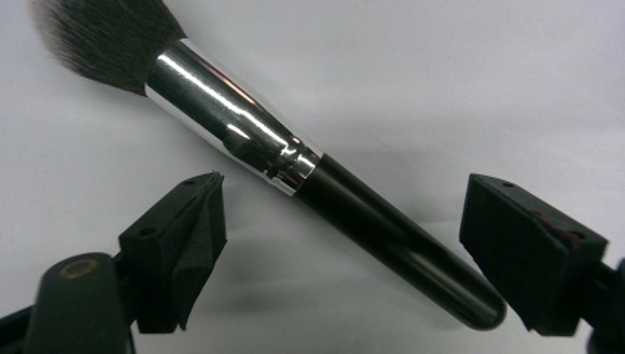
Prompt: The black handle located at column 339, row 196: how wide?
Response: 15 mm

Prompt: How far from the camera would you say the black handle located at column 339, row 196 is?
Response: 93 mm

